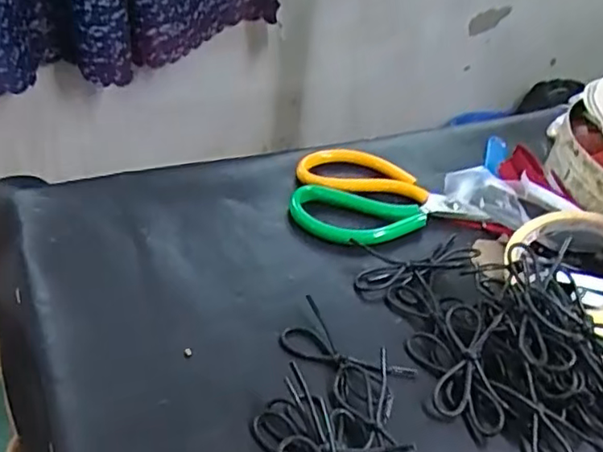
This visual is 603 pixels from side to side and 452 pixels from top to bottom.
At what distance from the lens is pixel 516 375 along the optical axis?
1.136 ft

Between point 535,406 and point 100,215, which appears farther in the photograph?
point 100,215

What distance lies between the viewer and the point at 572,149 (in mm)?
464

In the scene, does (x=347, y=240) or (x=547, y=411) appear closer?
(x=547, y=411)

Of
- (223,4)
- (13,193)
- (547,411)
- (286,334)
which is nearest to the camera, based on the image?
(547,411)

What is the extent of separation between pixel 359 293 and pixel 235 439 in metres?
0.129

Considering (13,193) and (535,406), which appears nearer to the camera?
(535,406)

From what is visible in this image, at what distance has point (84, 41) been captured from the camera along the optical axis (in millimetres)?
1116

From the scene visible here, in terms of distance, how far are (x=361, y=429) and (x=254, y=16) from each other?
3.686 ft

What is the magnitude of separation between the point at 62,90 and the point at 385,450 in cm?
110.2

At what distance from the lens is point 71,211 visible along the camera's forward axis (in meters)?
0.432

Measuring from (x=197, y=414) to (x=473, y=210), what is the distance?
0.253 meters

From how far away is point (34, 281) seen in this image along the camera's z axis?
37.1 cm

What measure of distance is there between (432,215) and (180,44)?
0.843 m

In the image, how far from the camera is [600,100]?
1.552 feet

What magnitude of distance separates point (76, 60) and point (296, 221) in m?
0.897

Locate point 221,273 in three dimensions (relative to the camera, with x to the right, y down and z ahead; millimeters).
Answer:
(-52, 31, 409)

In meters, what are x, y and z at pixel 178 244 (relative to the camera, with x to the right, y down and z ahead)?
(-0.084, 0.012, 0.428)

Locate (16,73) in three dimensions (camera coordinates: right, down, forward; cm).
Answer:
(-47.8, -25.6, 105.6)

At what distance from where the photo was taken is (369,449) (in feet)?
0.989

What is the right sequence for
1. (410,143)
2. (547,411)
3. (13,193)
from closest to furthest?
1. (547,411)
2. (13,193)
3. (410,143)

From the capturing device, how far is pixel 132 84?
3.858ft

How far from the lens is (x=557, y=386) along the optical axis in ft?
1.084
